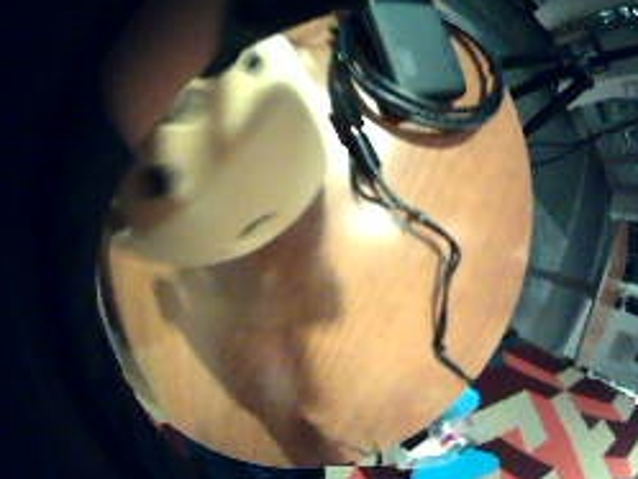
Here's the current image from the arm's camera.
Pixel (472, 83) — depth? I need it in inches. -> 5.1
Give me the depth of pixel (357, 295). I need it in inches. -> 6.4
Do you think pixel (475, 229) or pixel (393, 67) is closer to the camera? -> pixel (393, 67)
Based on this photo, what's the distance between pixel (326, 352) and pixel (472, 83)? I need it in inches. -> 11.9
